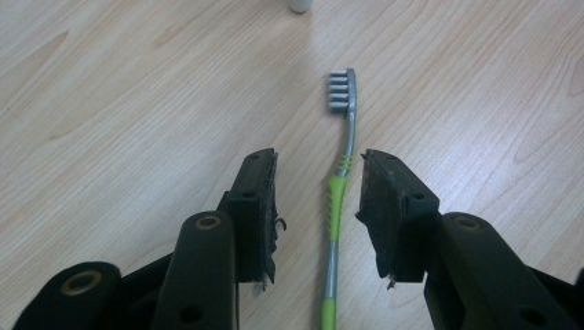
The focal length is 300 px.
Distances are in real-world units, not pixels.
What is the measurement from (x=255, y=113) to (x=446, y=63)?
0.425 ft

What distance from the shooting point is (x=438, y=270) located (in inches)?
2.83

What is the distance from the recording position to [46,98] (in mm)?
197

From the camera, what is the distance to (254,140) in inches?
7.45

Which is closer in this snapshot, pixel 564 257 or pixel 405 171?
pixel 405 171

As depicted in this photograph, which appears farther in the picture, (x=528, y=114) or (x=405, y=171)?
(x=528, y=114)

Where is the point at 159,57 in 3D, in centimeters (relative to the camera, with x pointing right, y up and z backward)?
(-8.9, 7.3, -20.0)

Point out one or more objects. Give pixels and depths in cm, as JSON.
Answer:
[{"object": "toothbrush", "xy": [335, 206], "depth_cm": 17.2}]

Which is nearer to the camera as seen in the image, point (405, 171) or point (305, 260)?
point (405, 171)

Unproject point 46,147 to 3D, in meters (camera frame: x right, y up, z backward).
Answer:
(-0.159, 0.011, -0.191)

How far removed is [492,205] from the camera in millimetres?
179

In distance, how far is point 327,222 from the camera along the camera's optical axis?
177 mm

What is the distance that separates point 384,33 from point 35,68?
237 mm

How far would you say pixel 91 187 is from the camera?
187 millimetres

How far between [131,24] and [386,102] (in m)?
0.18

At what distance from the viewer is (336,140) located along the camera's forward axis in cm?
18.8

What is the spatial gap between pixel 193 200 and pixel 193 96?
6.7cm

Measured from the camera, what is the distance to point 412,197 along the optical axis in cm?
7.7
